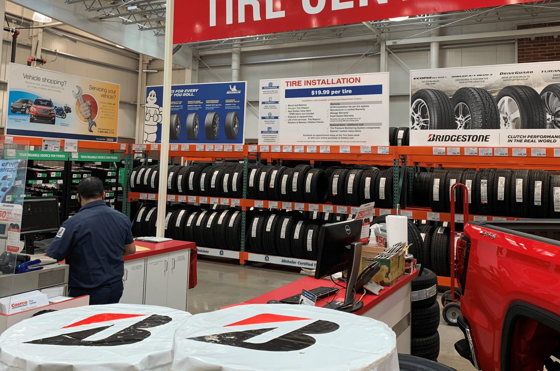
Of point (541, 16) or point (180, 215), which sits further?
point (541, 16)

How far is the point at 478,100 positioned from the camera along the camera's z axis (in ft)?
20.8

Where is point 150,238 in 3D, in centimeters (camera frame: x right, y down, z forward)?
(-144, 59, 492)

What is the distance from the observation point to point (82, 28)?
12.0m

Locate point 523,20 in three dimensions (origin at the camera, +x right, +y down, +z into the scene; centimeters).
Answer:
(676, -458, 1238)

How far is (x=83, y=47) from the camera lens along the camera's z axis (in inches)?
659

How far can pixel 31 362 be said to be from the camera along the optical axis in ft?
3.60

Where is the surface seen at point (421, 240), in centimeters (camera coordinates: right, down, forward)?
(195, 76, 614)

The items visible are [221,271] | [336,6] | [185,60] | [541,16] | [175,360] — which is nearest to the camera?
[175,360]

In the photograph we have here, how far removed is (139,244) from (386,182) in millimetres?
3633

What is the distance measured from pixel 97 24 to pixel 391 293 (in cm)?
1192

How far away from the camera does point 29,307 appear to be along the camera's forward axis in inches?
91.3

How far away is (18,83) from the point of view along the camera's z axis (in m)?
7.77

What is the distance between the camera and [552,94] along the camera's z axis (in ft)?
19.8

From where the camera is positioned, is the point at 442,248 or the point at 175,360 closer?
the point at 175,360

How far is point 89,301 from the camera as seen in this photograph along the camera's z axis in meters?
3.33

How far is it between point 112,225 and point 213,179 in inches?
177

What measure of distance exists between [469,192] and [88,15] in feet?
36.6

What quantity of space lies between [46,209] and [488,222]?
4.06 m

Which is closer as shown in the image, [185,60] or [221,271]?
[221,271]

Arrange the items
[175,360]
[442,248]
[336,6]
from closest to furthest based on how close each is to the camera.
[175,360]
[336,6]
[442,248]

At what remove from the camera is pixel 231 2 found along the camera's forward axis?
331cm

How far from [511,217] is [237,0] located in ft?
15.2
